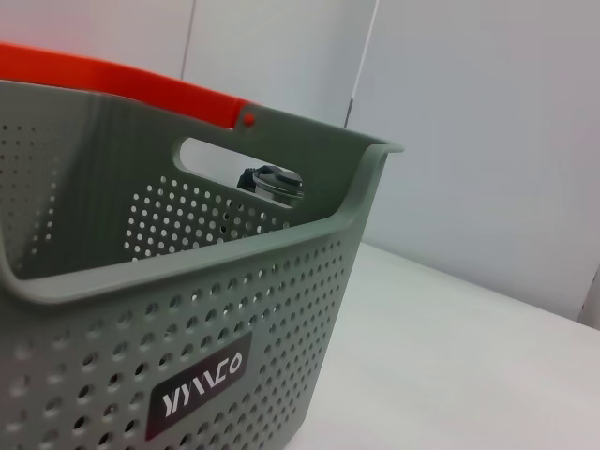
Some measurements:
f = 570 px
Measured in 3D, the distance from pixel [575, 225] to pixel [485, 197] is 122 millimetres.
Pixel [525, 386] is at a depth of 516 millimetres.
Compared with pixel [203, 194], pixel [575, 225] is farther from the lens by 356 millimetres.
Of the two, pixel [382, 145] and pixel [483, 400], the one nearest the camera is pixel [382, 145].
